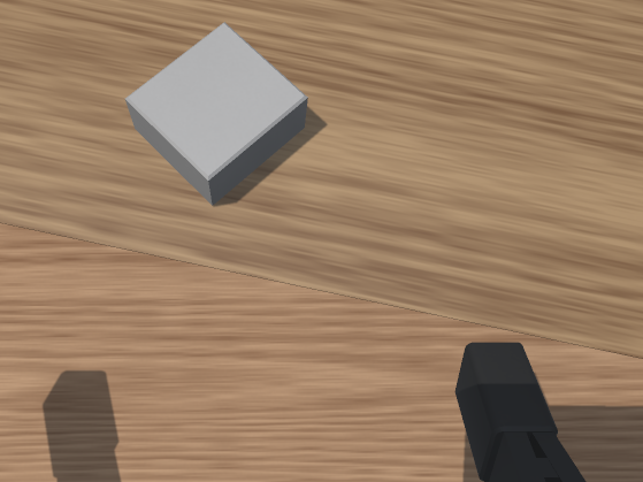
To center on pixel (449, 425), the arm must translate right.
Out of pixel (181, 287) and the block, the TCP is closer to pixel (181, 287).
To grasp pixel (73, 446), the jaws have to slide left.
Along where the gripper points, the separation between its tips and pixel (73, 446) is 0.4 in.
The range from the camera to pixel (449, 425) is 6.0 in.
